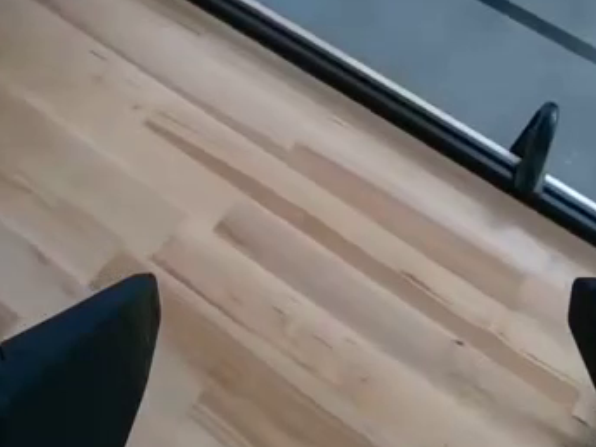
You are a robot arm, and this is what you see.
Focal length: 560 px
Of the spot at (51, 402) and the clamp seen at (536, 148), the one with the larger depth is the clamp seen at (536, 148).
The camera is separated from the spot at (212, 75) by 0.52m.
Taking depth into account, the clamp seen at (536, 148) and the spot at (51, 402) are 0.47m apart.
The straight-line distance between the spot at (572, 222) and the spot at (212, 75) is 0.35m.
The depth of the spot at (4, 87) is 0.50m.
The camera's distance to the spot at (26, 345) comes out to 0.08m.
The estimated depth of the spot at (380, 132) from the camera is 0.51m.
A straight line from the spot at (26, 345) to the spot at (257, 35) would be 0.51m long.
